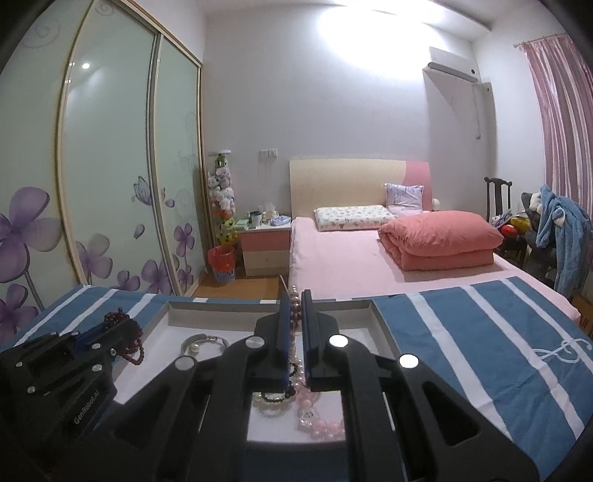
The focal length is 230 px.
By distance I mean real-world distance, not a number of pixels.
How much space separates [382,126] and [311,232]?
1.354 meters

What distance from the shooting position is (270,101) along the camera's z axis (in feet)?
6.350

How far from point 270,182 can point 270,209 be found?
271mm

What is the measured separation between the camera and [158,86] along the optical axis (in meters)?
1.169

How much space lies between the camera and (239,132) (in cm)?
202.7

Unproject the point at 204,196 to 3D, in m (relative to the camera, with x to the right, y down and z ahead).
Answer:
(-0.925, -0.456, 2.143)

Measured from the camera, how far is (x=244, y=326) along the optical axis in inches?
12.50

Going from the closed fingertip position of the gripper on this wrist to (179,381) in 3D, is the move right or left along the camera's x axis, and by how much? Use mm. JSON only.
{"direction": "left", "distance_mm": 35}

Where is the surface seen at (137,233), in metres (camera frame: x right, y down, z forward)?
(-0.987, -0.053, 1.177)

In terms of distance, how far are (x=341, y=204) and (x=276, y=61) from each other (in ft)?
5.433

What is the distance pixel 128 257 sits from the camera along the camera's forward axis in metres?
1.080

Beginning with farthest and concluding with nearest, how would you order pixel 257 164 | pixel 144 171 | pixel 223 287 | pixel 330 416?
1. pixel 257 164
2. pixel 223 287
3. pixel 144 171
4. pixel 330 416

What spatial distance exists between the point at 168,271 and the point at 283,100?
1.864 metres

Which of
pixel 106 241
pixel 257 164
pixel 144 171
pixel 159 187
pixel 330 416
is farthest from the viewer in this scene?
pixel 257 164

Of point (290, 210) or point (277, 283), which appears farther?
point (290, 210)

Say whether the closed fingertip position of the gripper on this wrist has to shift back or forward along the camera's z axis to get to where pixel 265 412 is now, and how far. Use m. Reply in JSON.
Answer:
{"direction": "forward", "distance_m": 0.052}

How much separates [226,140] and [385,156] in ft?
5.263

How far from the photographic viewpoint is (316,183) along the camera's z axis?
2.107m

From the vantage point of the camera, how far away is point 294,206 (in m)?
2.164

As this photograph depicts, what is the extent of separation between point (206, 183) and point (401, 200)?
75.59 inches

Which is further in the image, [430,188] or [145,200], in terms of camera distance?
[430,188]

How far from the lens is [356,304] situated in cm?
31.9

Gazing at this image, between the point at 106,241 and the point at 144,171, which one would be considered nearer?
the point at 106,241

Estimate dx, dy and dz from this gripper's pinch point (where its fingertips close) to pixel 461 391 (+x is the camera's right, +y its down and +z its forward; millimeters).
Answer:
(183, 130, 31)

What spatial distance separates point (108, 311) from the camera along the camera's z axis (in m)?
0.331

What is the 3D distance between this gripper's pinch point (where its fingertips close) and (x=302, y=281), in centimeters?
97.6

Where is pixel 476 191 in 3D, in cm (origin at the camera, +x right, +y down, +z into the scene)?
(225.1, -63.2, 212.7)
